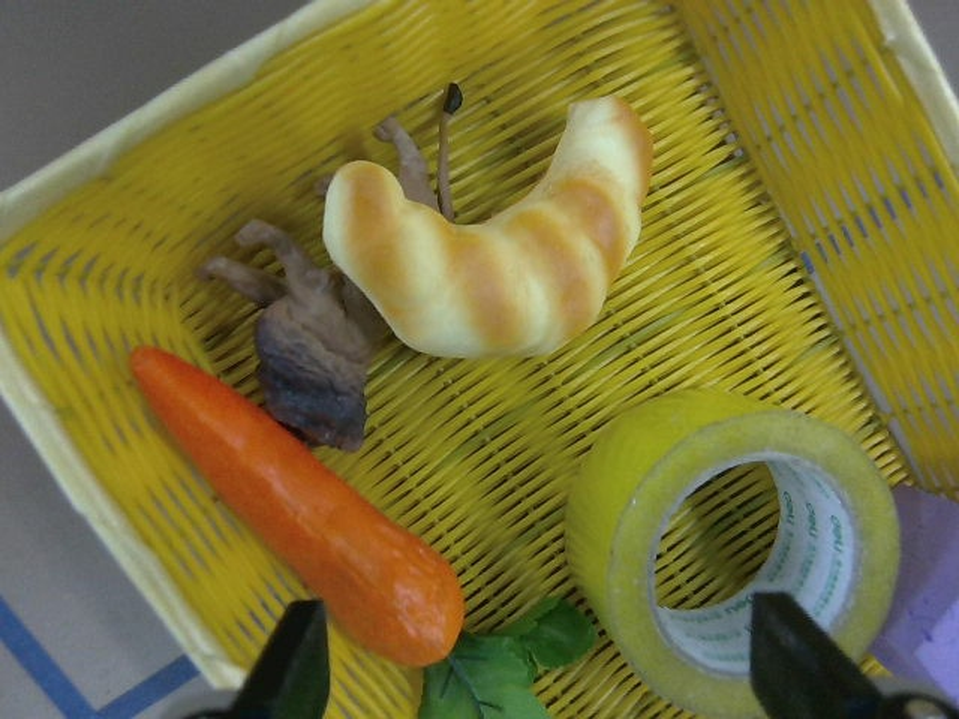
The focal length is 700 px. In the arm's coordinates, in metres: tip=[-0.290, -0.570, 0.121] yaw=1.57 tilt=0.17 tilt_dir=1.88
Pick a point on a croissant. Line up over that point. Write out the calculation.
Croissant: pixel (480, 255)
Spot straight below the gripper: (463, 486)
Gap right in the picture: about 0.000 m
Gap up in the picture: about 0.087 m
Picture right, in the arm's axes = (cos(yaw), sin(yaw)) = (cos(1.57), sin(1.57)) = (0.001, 1.000)
Picture up, in the arm's axes = (-sin(yaw), cos(yaw)) = (-1.000, 0.001)
Move = gap right * picture right + gap up * picture up = 0.000 * (0.001, 1.000) + 0.087 * (-1.000, 0.001) = (-0.087, 0.000) m
Target = tip + move = (-0.290, -0.570) + (-0.087, 0.000) = (-0.377, -0.570) m
Distance to move = sqrt((-0.087)^2 + 0.000^2) = 0.087 m
Lined up already (within 0.02 m)? 0.087 >= 0.02, so no
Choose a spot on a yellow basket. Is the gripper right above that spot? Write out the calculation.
Yellow basket: pixel (92, 448)
Spot straight below the gripper: (463, 486)
Gap right in the picture: about -0.114 m
Gap up in the picture: about 0.033 m
Picture right, in the arm's axes = (cos(yaw), sin(yaw)) = (cos(1.57), sin(1.57)) = (0.001, 1.000)
Picture up, in the arm's axes = (-sin(yaw), cos(yaw)) = (-1.000, 0.001)
Move = gap right * picture right + gap up * picture up = -0.114 * (0.001, 1.000) + 0.033 * (-1.000, 0.001) = (-0.033, -0.114) m
Target = tip + move = (-0.290, -0.570) + (-0.033, -0.114) = (-0.323, -0.684) m
Distance to move = sqrt((-0.033)^2 + (-0.114)^2) = 0.119 m
Lined up (within 0.02 m)? 0.119 >= 0.02, so no
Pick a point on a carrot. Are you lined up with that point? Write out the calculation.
Carrot: pixel (301, 511)
Spot straight below the gripper: (463, 486)
Gap right in the picture: about -0.059 m
Gap up in the picture: about 0.004 m
Picture right, in the arm's axes = (cos(yaw), sin(yaw)) = (cos(1.57), sin(1.57)) = (0.001, 1.000)
Picture up, in the arm's axes = (-sin(yaw), cos(yaw)) = (-1.000, 0.001)
Move = gap right * picture right + gap up * picture up = -0.059 * (0.001, 1.000) + 0.004 * (-1.000, 0.001) = (-0.004, -0.059) m
Target = tip + move = (-0.290, -0.570) + (-0.004, -0.059) = (-0.294, -0.629) m
Distance to move = sqrt((-0.004)^2 + (-0.059)^2) = 0.059 m
Lined up (within 0.02 m)? 0.059 >= 0.02, so no
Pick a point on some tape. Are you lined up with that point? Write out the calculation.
Tape: pixel (734, 554)
Spot straight below the gripper: (463, 486)
Gap right in the picture: about 0.121 m
Gap up in the picture: about -0.040 m
Picture right, in the arm's axes = (cos(yaw), sin(yaw)) = (cos(1.57), sin(1.57)) = (0.001, 1.000)
Picture up, in the arm's axes = (-sin(yaw), cos(yaw)) = (-1.000, 0.001)
Move = gap right * picture right + gap up * picture up = 0.121 * (0.001, 1.000) + (-0.040) * (-1.000, 0.001) = (0.040, 0.121) m
Target = tip + move = (-0.290, -0.570) + (0.040, 0.121) = (-0.250, -0.449) m
Distance to move = sqrt(0.040^2 + 0.121^2) = 0.127 m
Lined up (within 0.02 m)? 0.127 >= 0.02, so no
